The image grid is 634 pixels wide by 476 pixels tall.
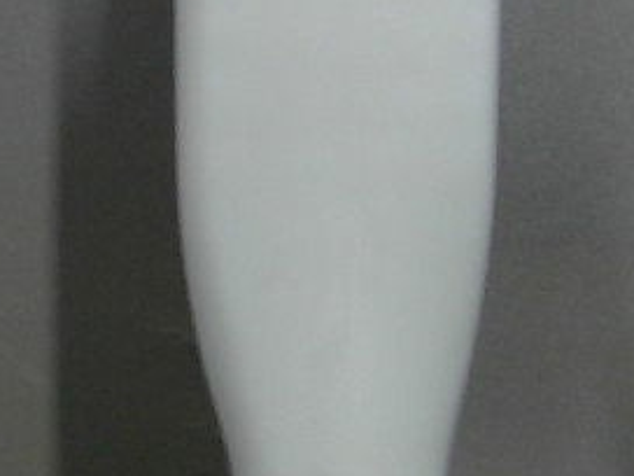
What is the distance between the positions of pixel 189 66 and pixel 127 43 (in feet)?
0.340

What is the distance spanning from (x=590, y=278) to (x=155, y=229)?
0.293 feet

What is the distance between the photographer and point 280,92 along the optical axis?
11.8 centimetres

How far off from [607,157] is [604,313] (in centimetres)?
3.2

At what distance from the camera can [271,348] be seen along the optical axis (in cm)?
12.0

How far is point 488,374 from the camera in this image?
0.224 m

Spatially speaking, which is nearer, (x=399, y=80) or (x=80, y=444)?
(x=399, y=80)

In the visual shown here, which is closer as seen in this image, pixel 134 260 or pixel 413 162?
pixel 413 162

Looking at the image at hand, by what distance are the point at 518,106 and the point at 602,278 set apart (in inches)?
1.53

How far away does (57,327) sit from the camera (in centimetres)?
22.0

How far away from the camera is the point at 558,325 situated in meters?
0.225

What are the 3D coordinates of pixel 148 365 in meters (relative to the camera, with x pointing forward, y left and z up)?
(0.221, 0.035, -0.026)

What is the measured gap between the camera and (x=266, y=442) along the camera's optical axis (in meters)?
0.121

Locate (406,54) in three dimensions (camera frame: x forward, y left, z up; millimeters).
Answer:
(119, -10, 20)

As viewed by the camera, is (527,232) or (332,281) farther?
(527,232)

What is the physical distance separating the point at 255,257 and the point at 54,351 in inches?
4.43

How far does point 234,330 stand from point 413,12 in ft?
0.133

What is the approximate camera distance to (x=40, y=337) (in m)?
0.220

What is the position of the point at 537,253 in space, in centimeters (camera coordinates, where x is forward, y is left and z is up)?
(22.5, -4.5, -0.3)

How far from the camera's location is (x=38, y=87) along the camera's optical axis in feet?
0.720

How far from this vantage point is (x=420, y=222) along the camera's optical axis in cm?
12.0
